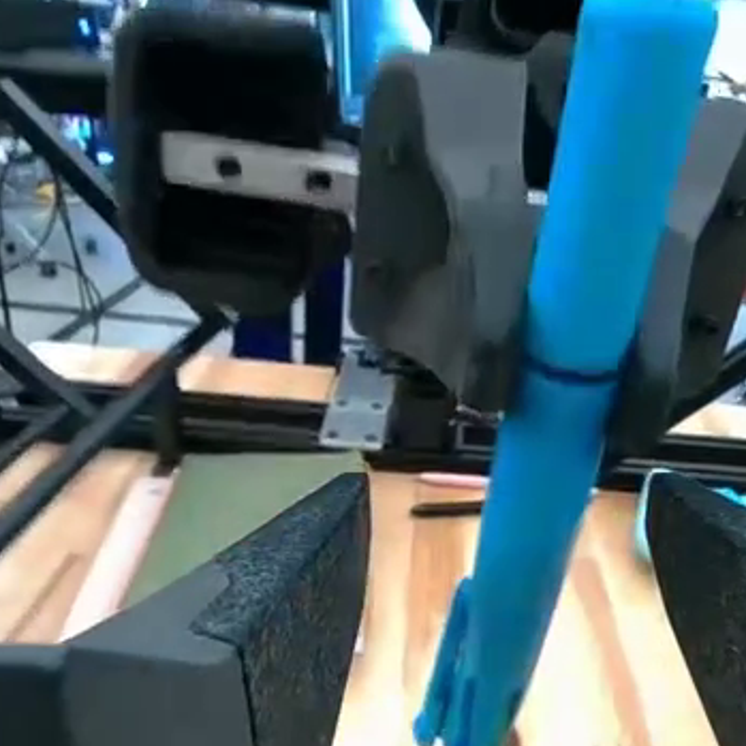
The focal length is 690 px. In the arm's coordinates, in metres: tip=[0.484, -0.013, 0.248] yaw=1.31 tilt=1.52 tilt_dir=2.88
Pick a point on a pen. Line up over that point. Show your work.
Pen: pixel (586, 315)
Going straight down, the gripper lands at: (516, 505)
Gap right in the picture ≈ 0.002 m
Gap up in the picture ≈ -0.019 m (measured parallel to the ground, though from here the point appears above the landing spot)
Picture right, in the arm's axes = (cos(yaw), sin(yaw)) = (cos(1.31), sin(1.31)) = (0.258, 0.966)
Picture up, in the arm's axes = (-sin(yaw), cos(yaw)) = (-0.966, 0.258)
Move = gap right × picture right + gap up × picture up = 0.002 × (0.258, 0.966) + (-0.019) × (-0.966, 0.258) = (0.019, -0.003) m
Target = tip + move = (0.484, -0.013) + (0.019, -0.003) = (0.503, -0.016) m
Distance to move = √(0.019² + (-0.003)²) = 0.019 m
Lined up already (within 0.02 m)? 0.019 < 0.02, so yes
